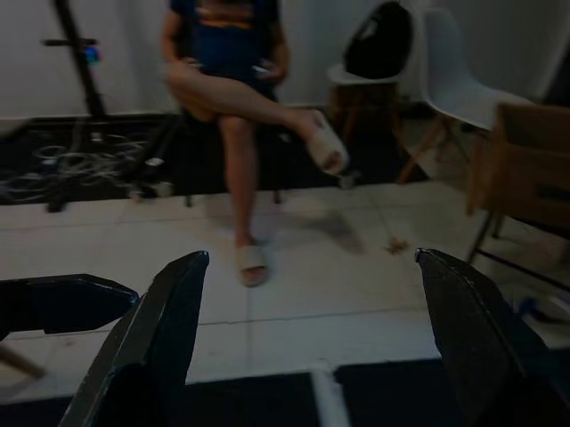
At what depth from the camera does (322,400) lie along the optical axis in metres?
0.863

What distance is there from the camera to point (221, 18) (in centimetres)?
133.6

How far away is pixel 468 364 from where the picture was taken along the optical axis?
79 mm

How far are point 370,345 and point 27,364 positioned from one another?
90.8 cm

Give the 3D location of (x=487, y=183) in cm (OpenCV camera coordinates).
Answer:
(49.0, -5.5, 87.8)

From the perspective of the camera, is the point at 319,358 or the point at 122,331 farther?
the point at 319,358

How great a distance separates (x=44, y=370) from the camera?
38.22 inches

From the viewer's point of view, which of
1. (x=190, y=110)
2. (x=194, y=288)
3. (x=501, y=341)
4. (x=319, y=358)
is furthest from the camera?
(x=190, y=110)

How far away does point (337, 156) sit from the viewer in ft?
3.506

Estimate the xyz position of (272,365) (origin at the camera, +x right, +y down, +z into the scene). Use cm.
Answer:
(-3.4, 41.6, 94.9)

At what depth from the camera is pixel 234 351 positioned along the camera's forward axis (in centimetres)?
98.6

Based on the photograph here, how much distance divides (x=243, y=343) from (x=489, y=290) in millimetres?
1007

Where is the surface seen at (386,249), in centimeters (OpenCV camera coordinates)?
(36.3, 15.5, 130.7)

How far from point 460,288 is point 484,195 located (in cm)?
92.2

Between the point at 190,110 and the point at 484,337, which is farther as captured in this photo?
the point at 190,110

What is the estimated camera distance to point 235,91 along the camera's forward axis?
3.536ft

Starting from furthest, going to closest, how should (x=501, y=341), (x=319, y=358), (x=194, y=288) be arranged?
(x=319, y=358)
(x=194, y=288)
(x=501, y=341)

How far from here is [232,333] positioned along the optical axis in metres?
1.039

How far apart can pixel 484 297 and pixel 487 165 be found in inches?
38.43

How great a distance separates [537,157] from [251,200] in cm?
80.1

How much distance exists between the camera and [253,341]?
1014 millimetres

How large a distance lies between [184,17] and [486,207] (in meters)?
1.252

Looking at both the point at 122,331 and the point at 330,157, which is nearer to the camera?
the point at 122,331
